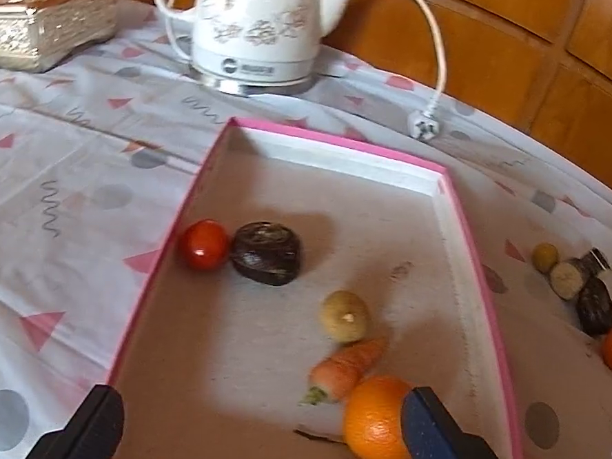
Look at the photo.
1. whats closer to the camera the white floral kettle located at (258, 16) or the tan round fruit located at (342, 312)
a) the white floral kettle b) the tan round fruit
b
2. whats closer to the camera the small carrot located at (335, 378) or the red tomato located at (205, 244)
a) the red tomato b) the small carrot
b
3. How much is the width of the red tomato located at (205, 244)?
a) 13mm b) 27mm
b
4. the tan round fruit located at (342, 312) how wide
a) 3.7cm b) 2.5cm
b
